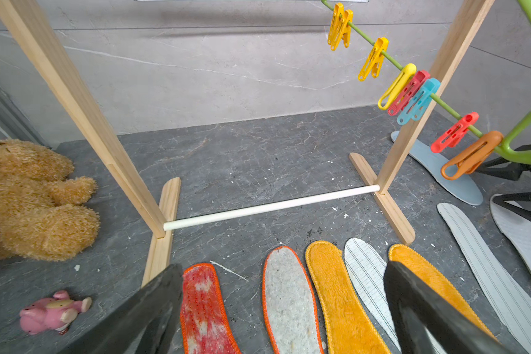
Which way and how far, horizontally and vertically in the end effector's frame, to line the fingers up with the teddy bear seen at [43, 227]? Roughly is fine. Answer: The gripper should go 32cm left and 11cm down.
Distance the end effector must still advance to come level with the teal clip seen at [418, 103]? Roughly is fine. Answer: About 19cm, forward only.
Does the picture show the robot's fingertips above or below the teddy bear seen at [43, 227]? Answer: In the picture, the robot's fingertips are below the teddy bear seen at [43, 227].
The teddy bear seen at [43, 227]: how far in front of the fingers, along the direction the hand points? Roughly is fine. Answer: Roughly 15cm ahead of the tips.
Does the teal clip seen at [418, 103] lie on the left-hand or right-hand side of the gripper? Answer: Right, judging by the image.
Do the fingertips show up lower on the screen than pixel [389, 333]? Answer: No.
